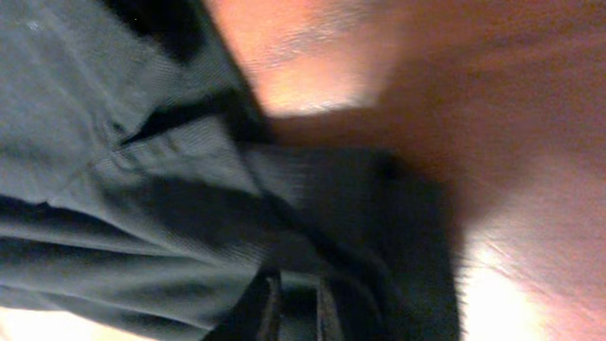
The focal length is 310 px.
To point right at the garment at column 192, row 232, I need to shift 38 mm left and 6 mm up.
The approach depth from the fingertips to the garment is about 17 mm.
